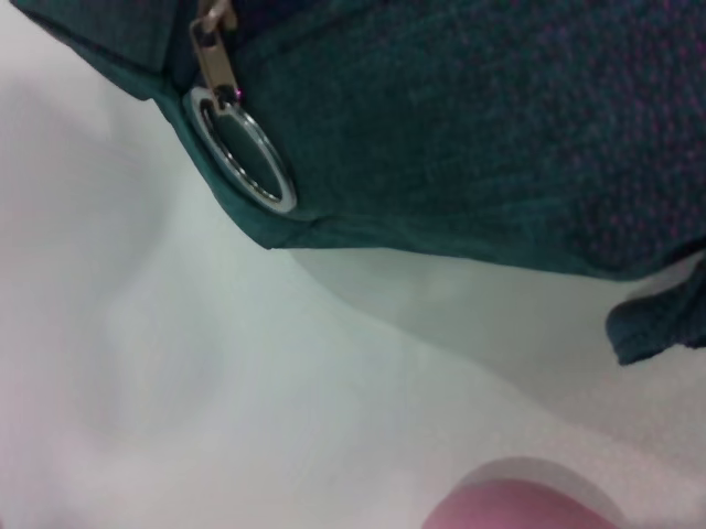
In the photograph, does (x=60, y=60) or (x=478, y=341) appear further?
(x=60, y=60)

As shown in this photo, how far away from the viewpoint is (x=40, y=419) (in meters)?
0.249

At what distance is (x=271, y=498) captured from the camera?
0.745ft

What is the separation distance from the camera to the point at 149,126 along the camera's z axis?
271 mm

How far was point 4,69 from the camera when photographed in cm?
29.9

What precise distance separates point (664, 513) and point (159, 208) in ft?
0.674

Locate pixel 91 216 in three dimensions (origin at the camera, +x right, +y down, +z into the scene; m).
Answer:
(-0.107, -0.020, 0.267)

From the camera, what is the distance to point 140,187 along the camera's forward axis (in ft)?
0.873

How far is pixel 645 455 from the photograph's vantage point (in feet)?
0.697

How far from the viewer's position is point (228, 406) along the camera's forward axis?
23.7cm

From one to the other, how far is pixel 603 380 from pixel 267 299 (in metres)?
0.119

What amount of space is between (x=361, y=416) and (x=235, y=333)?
0.181 feet

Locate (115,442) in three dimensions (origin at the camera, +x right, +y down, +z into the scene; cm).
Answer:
(-8.8, 6.3, 24.1)

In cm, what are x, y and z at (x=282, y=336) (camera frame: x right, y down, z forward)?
(-2.8, 2.5, 24.1)

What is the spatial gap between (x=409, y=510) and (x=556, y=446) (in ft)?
0.170

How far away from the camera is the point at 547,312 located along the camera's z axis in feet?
0.746

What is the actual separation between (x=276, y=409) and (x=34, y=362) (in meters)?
0.097

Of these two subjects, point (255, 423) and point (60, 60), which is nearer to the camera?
point (255, 423)

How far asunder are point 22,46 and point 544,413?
0.267m

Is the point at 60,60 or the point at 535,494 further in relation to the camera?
the point at 60,60

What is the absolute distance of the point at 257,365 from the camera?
0.239 metres
